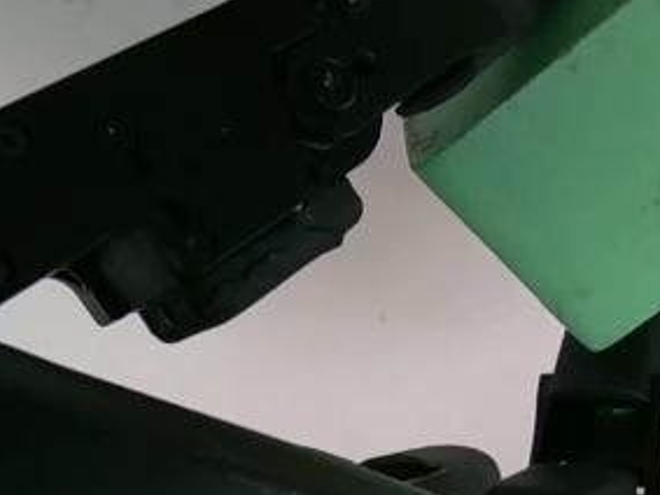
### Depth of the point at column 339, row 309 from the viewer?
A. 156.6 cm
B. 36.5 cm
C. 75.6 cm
B

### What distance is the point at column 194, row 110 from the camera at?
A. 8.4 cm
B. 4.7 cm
A

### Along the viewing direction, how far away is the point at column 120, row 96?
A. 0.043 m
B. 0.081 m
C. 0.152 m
B

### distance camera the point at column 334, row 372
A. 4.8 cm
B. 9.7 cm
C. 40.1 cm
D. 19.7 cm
C

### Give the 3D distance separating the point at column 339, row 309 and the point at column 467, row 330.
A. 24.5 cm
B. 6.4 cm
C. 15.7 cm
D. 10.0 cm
B

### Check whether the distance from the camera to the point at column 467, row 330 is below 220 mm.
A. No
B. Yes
A

